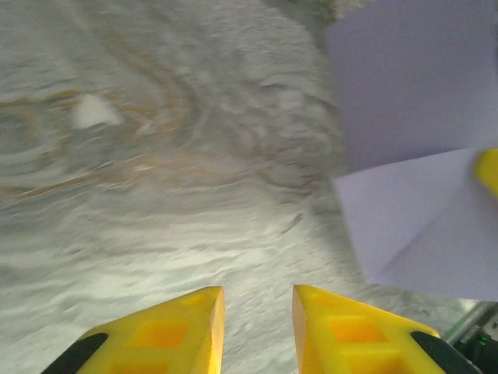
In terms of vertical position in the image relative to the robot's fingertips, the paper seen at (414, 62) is further up.
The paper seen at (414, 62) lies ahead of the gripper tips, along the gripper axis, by 148 millimeters.
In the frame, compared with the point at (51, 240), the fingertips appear lower.
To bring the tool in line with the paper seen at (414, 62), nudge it right.
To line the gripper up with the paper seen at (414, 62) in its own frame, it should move 103 millimeters right and 60 millimeters up.
